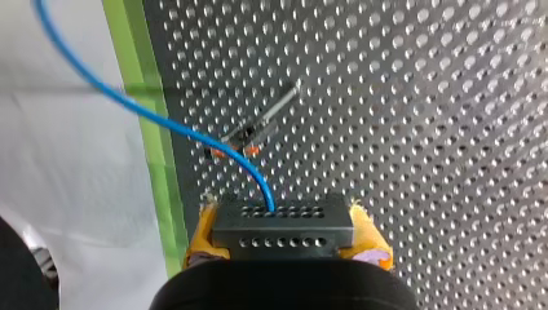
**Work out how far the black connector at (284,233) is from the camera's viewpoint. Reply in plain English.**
It's roughly 11.2 cm from the lens.

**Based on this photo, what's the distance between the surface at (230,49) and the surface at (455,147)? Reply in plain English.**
Roughly 23.9 cm in a straight line.

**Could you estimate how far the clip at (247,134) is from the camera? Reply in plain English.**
The camera is 29.4 cm from the clip at (247,134).

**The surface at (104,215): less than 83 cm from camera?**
Yes.

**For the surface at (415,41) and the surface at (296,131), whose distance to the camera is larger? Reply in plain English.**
That's the surface at (296,131).

